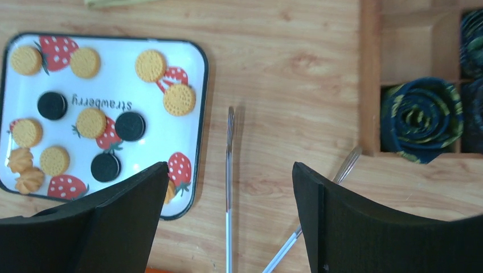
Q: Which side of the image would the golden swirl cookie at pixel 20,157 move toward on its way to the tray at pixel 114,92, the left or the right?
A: right
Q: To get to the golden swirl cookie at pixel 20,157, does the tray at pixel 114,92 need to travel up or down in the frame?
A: down
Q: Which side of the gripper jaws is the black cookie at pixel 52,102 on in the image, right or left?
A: left
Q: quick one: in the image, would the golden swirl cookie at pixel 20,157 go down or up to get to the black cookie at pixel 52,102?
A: up
